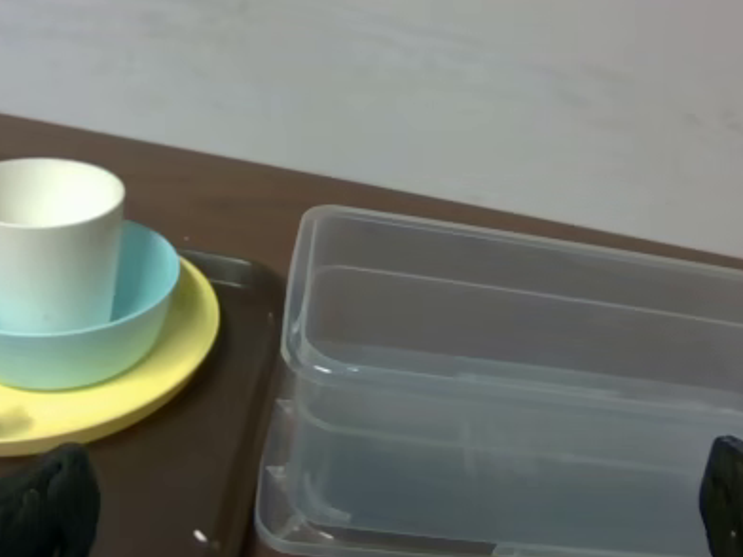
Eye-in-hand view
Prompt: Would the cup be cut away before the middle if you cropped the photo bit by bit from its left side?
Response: yes

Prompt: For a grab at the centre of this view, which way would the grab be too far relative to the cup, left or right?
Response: right

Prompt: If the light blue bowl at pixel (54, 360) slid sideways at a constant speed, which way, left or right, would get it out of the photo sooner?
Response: left

